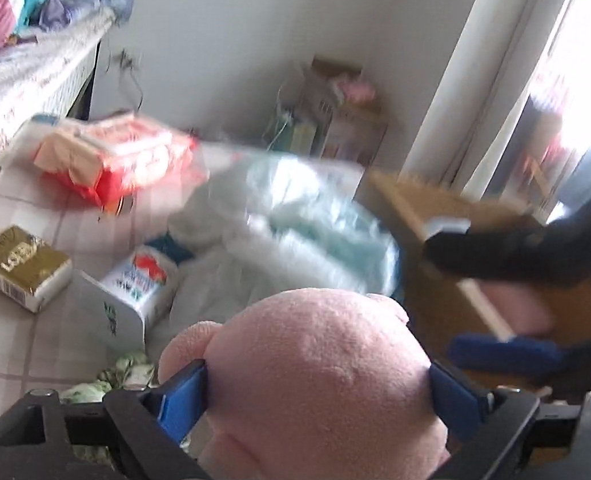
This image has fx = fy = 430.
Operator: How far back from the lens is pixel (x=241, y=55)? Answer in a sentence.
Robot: Pixel (x=241, y=55) has a depth from the camera of 1.84 m.
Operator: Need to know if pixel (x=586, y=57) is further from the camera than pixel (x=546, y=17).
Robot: yes
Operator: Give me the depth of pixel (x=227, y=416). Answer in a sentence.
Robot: In this image, the depth of pixel (x=227, y=416) is roughly 0.12 m.
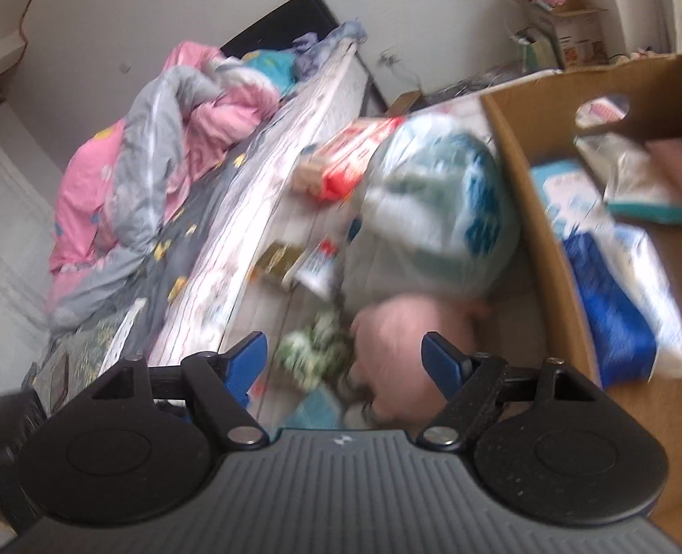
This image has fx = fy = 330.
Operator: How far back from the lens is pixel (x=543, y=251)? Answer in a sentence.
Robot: Pixel (x=543, y=251) has a depth from the camera of 0.16 m.
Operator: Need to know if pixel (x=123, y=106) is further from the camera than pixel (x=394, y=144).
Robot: yes
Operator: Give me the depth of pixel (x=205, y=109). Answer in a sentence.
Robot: In this image, the depth of pixel (x=205, y=109) is roughly 0.93 m.
